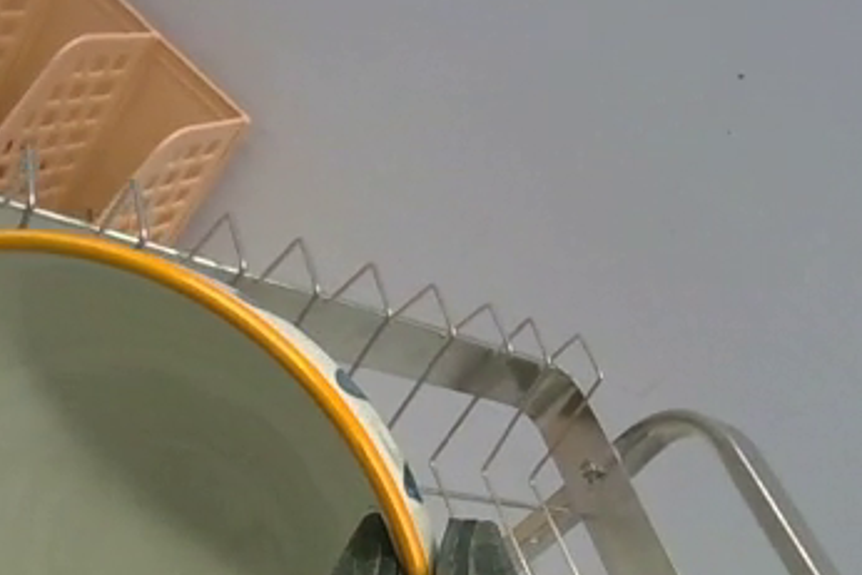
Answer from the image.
What depth would a depth sensor at the camera report for the white bowl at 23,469? Answer: Approximately 158 millimeters.
Q: how far are the fingertips from the rack at 459,369? Answer: Approximately 247 millimeters.
Find the left/right offset of the white bowl relative to the tips of the gripper. Answer: 66 millimeters to the left.
